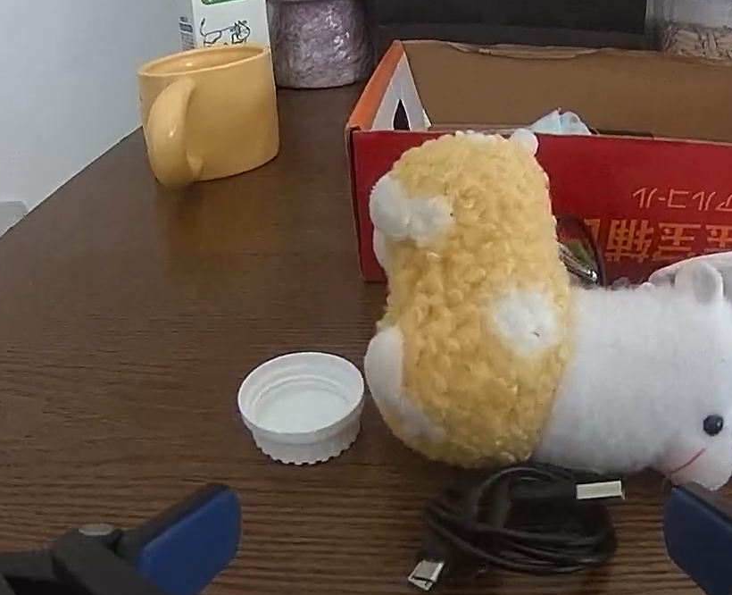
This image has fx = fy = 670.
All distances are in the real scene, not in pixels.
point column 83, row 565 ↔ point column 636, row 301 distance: 156 millimeters.
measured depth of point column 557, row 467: 176 millimeters.
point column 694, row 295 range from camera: 175 millimeters.
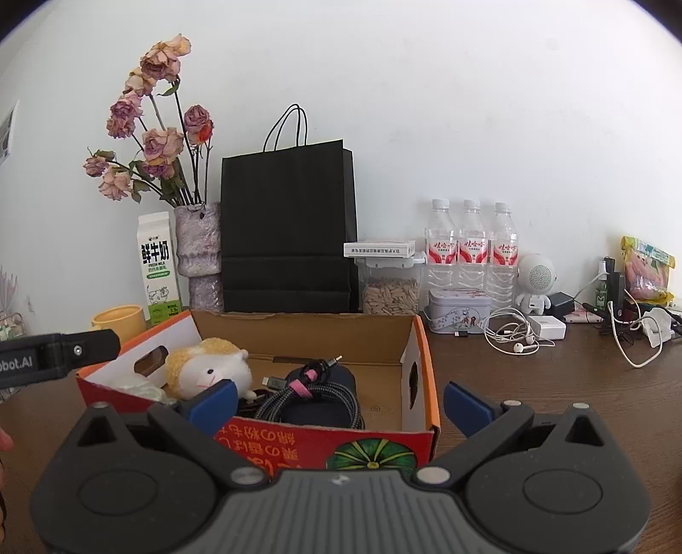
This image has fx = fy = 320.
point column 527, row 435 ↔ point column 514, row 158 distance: 639 millimeters.
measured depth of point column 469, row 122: 524 millimeters.
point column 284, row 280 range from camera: 571 millimeters.
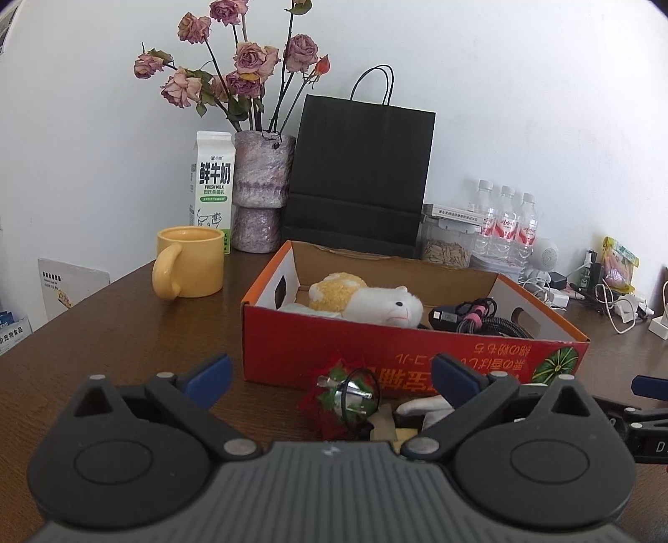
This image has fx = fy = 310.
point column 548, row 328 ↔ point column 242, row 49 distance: 603 millimeters.
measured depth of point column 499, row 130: 603 millimeters.
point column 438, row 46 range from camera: 549 millimeters.
